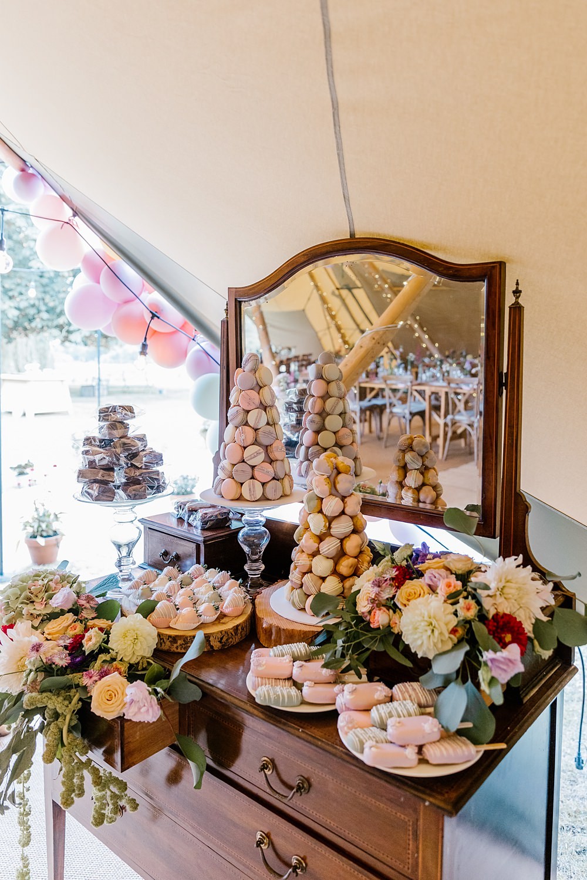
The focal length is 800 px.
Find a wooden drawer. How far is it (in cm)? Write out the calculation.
Location: (324, 787)
Opposite edges: (189, 711), (425, 875)
Size in pixels = √((425 − 189)² + (875 − 711)²) = 287 px
Actual size ≈ 48.7 cm
Depth = focal length × actual size / size in pixels = 800 × 48.7 / 287 = 135.7 cm
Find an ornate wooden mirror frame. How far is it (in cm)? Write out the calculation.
Location: (489, 356)
Opposite edges: (289, 261), (500, 441)
Size in pixels = √((500 − 289)² + (441 − 261)²) = 277 px
Actual size ≈ 58.4 cm
Depth = focal length × actual size / size in pixels = 800 × 58.4 / 277 = 168.7 cm
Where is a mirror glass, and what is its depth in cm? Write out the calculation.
Location: (384, 366)
Opposite edges: (298, 273), (479, 501)
Size in pixels = √((479 − 298)² + (501 − 273)²) = 291 px
Actual size ≈ 65.3 cm
Depth = focal length × actual size / size in pixels = 800 × 65.3 / 291 = 179.5 cm
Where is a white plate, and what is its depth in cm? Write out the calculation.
Location: (421, 767)
Opposite edges: (351, 754), (474, 763)
Size in pixels = √((474 − 351)² + (763 − 754)²) = 123 px
Actual size ≈ 18.9 cm
Depth = focal length × actual size / size in pixels = 800 × 18.9 / 123 = 122.9 cm
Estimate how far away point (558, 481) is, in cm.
175.4
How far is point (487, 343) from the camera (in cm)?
163.4
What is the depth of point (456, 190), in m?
1.516
